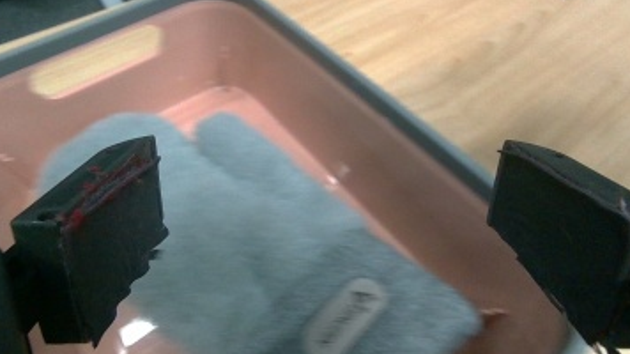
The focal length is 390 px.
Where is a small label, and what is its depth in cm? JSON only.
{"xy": [338, 326], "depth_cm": 14.3}
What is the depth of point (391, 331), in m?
0.138
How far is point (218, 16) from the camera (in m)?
0.264
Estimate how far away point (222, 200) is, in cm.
18.7
